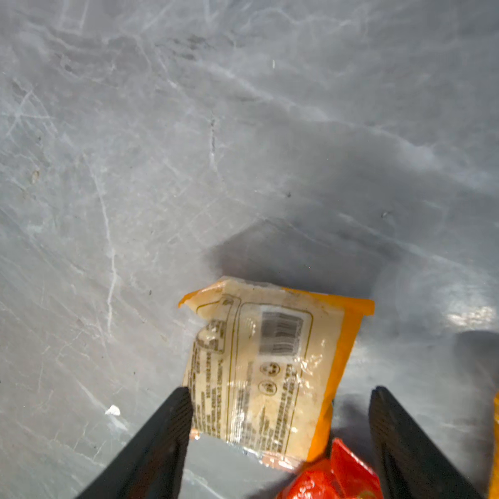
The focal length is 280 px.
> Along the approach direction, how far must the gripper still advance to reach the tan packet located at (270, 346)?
1.4 cm
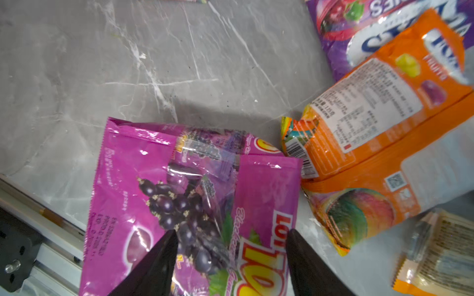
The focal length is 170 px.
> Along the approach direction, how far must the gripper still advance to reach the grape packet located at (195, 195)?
3.1 cm
